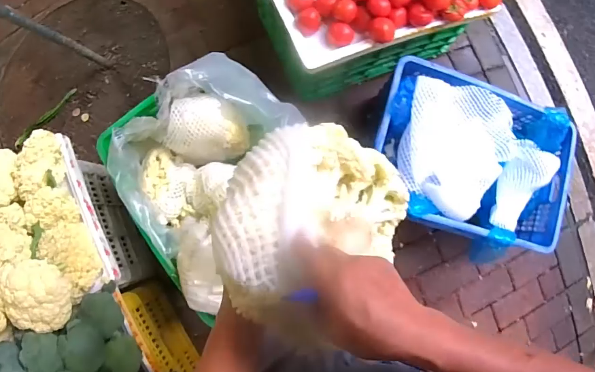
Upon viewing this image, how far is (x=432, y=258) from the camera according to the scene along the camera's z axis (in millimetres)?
1372

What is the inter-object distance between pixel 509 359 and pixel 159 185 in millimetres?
936

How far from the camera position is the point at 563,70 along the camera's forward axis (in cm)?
153.7

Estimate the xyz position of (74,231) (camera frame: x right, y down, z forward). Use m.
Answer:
(-0.569, 0.100, 0.951)

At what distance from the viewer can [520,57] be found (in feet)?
4.65

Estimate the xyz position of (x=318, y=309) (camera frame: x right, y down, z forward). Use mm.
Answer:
(18, 107, 354)

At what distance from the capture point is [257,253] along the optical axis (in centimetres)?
39.4

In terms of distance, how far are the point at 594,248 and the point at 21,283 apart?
1918 millimetres

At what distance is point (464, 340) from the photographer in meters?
0.33

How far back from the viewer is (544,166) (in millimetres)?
1016

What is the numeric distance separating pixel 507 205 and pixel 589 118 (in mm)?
906

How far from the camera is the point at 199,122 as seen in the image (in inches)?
39.99

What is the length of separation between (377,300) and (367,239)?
0.10 m

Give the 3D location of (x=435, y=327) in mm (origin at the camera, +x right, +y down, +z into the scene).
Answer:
(118, 120, 328)

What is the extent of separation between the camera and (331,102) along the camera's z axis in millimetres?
1367

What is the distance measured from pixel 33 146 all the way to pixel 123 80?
1.806ft

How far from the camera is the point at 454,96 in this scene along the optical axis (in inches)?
40.76
